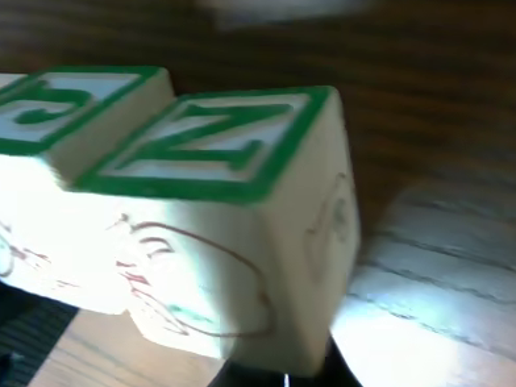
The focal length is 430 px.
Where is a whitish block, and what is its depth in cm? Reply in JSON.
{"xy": [0, 154], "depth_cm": 5.6}
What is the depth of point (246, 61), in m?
0.07
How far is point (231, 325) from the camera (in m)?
0.06
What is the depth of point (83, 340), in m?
0.15
